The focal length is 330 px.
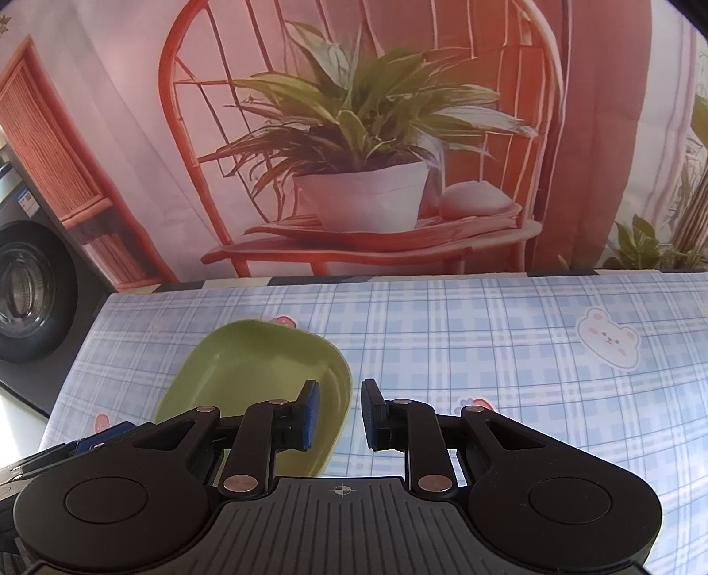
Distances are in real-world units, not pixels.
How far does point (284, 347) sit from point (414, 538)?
221 mm

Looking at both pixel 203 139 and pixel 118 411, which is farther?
pixel 203 139

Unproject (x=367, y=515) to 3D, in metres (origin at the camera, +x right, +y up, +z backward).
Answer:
(0.005, -0.036, -0.048)

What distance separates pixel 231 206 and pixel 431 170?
239mm

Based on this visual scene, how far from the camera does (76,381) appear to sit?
31.7cm

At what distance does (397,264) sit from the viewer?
410mm

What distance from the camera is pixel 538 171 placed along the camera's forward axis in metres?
0.29

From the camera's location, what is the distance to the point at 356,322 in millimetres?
282

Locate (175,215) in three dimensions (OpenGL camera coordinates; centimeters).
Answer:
(-22.1, 12.5, -39.5)

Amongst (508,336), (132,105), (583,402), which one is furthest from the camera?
(132,105)

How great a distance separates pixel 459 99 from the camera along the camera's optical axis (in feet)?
0.80

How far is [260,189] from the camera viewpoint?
0.35 metres

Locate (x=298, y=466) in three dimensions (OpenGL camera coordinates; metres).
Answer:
(-0.028, -0.111, -0.211)

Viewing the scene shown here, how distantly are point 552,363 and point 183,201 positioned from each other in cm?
43.6

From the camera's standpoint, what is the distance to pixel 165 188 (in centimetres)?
35.8

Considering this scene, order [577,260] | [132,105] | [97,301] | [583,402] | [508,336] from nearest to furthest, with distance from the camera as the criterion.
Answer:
[583,402] → [508,336] → [132,105] → [577,260] → [97,301]

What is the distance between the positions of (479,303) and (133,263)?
507mm

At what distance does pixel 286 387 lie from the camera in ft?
0.82

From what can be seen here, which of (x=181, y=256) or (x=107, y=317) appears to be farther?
(x=181, y=256)

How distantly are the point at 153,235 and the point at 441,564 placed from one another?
0.50 m

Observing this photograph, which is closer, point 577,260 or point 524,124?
point 524,124

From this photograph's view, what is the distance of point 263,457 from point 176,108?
1.156ft

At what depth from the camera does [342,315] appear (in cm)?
29.2
